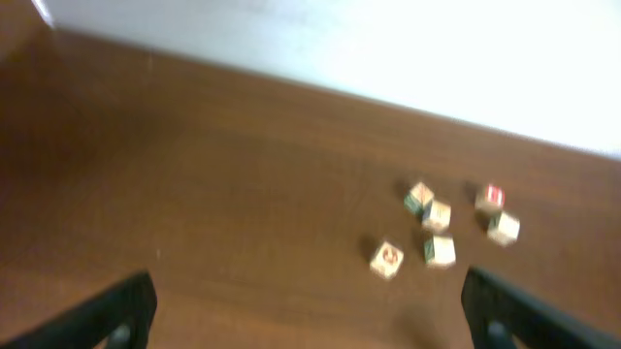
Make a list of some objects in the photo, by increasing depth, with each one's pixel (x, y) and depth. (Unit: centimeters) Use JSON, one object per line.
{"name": "small wooden cube", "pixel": [386, 261], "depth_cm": 41.2}
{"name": "small wooden cube", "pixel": [440, 250], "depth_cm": 43.4}
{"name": "small wooden cube", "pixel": [436, 217], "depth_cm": 46.2}
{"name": "small wooden cube", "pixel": [504, 228], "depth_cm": 47.3}
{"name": "small wooden cube", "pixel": [420, 196], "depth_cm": 47.6}
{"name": "small wooden cube", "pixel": [490, 200], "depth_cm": 49.8}

